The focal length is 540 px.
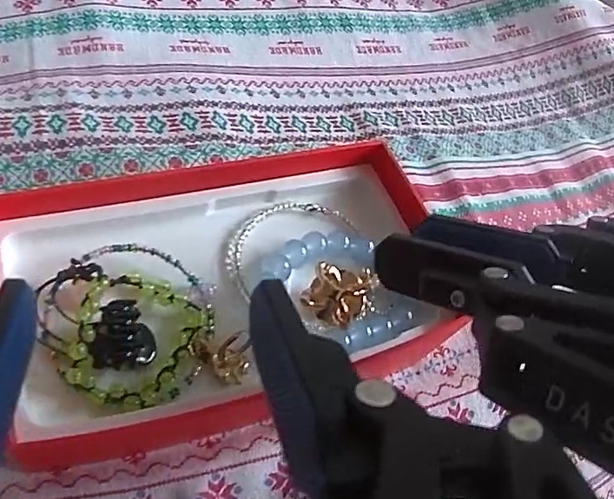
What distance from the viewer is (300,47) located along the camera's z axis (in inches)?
14.25

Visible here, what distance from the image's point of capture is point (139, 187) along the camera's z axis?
197 mm

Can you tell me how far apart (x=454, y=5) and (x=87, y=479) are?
0.446 meters

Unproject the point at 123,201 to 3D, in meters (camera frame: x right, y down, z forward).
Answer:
(-0.071, -0.018, 0.198)

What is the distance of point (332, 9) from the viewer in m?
0.381

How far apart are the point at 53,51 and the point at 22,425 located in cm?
23.1

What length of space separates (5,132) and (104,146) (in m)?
0.052

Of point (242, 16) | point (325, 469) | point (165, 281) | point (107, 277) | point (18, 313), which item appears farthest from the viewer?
point (242, 16)

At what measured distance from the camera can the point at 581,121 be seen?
42.3 cm

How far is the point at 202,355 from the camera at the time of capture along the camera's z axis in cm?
18.6

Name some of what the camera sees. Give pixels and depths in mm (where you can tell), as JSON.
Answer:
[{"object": "blue bead bracelet", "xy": [293, 261]}, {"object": "red box", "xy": [76, 209], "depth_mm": 190}, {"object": "green bead bracelet", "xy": [107, 383]}]

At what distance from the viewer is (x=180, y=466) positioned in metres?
0.191

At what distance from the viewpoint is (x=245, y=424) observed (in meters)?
0.204

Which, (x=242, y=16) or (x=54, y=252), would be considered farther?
(x=242, y=16)

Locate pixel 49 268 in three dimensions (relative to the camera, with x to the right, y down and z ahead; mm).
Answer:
(-93, 9, 180)

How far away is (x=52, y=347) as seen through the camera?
16.3 centimetres

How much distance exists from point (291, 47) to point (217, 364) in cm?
25.2

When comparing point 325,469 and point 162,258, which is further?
point 162,258
